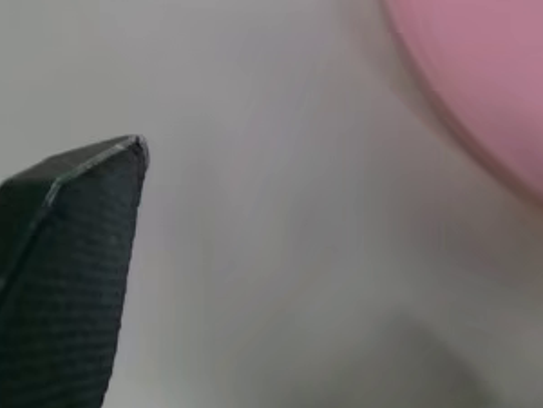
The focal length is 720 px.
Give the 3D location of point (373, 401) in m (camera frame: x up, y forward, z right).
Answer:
(-0.045, 0.168, 0.024)

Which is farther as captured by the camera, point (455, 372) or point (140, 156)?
point (455, 372)

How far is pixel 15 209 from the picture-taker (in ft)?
0.243

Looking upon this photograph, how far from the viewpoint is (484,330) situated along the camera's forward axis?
0.584 ft

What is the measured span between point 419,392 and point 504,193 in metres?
0.062

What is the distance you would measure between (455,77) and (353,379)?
0.094 meters

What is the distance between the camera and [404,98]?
20.7 cm

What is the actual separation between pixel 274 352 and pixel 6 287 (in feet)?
0.357

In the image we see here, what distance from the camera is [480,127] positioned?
20.2 cm

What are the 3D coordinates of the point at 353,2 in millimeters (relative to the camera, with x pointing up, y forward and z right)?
(64, 221, 26)

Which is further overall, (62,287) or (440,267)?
(440,267)

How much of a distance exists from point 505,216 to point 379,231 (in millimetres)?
36

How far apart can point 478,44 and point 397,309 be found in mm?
90

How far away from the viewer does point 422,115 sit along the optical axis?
205 millimetres

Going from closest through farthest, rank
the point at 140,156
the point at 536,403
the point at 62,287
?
the point at 62,287 → the point at 140,156 → the point at 536,403

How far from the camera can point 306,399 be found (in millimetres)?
166

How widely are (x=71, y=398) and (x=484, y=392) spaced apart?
0.120 m

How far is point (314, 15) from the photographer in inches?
8.52

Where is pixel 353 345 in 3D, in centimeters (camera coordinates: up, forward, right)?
(-3.3, 17.3, 2.0)

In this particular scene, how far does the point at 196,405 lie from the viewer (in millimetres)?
160

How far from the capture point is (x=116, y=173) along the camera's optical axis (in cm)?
9.2

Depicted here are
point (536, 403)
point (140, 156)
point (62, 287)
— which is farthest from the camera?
point (536, 403)

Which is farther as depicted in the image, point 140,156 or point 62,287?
point 140,156
